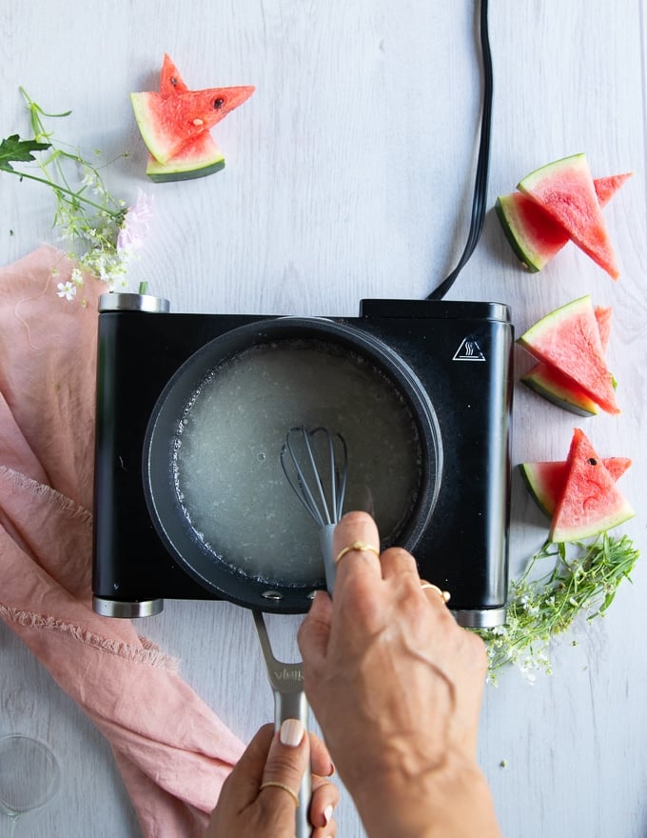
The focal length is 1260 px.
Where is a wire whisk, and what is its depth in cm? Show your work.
Location: (318, 482)
Edges: (303, 425), (331, 594)
Apparent size = √((331 − 303)² + (594 − 425)²) = 171 px
True size ≈ 10.2 cm
Depth = focal length × true size / apparent size = 1260 × 10.2 / 171 = 75.2 cm
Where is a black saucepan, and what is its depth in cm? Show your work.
Location: (168, 437)
Edges: (166, 546), (394, 354)
Apparent size = √((394 − 166)² + (546 − 354)²) = 298 px
True size ≈ 17.5 cm
Depth = focal length × true size / apparent size = 1260 × 17.5 / 298 = 74.0 cm
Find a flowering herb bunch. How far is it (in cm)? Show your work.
Location: (558, 599)
Edges: (489, 666), (626, 536)
Apparent size = √((626 − 489)² + (666 − 536)²) = 189 px
True size ≈ 12.5 cm
Depth = focal length × true size / apparent size = 1260 × 12.5 / 189 = 83.3 cm
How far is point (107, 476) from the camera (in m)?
0.78
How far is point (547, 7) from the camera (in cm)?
86.7
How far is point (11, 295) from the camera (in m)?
0.87
